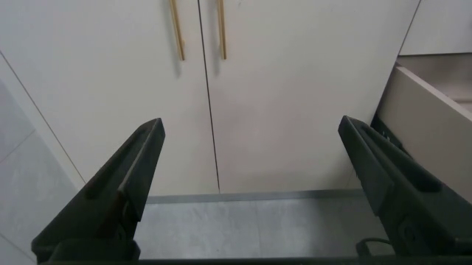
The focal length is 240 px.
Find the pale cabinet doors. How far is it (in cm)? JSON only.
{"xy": [296, 96], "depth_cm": 54.2}
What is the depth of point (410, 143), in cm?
48.6
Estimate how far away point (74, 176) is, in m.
0.66
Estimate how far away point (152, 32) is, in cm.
43.7
